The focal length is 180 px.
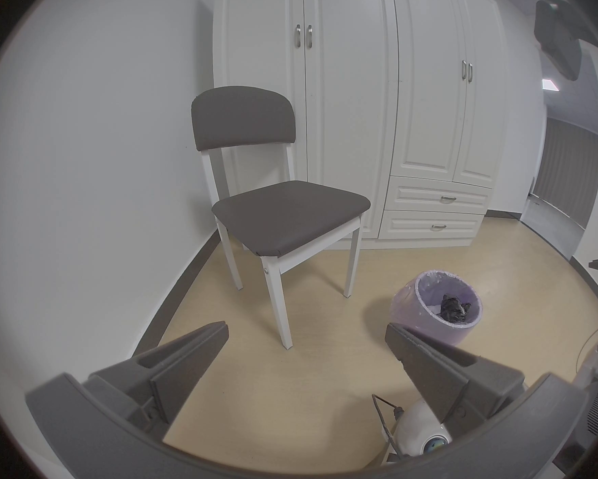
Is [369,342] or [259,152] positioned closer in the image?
[369,342]

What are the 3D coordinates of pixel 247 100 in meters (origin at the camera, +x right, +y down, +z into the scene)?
(-0.178, -0.463, 0.487)

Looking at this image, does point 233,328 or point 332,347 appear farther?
point 233,328

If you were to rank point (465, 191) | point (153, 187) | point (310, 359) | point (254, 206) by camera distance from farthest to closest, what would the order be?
point (465, 191) > point (153, 187) > point (310, 359) > point (254, 206)

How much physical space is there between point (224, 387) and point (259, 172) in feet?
2.800

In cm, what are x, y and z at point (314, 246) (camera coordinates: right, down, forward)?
(3.7, 1.7, 41.3)

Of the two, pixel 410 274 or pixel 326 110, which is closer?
pixel 326 110

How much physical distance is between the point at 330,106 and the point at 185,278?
102.2cm

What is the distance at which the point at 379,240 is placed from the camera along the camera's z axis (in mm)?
976

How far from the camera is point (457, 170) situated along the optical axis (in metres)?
0.702

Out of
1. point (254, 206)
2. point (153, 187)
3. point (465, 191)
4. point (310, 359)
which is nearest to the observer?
point (254, 206)

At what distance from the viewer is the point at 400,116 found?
0.609 m

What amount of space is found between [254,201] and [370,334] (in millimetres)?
609

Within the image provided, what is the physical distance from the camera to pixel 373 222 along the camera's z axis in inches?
35.77

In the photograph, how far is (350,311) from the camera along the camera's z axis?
667 mm

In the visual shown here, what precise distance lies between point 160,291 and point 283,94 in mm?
958

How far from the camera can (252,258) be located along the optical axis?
0.994 metres

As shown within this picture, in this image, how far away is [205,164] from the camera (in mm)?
504

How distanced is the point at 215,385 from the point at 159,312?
370 mm

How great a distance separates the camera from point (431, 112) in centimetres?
57.3

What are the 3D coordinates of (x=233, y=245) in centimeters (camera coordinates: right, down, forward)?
(-42.8, 3.6, 112.0)

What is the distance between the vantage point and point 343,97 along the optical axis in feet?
1.954

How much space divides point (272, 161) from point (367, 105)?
0.487 m
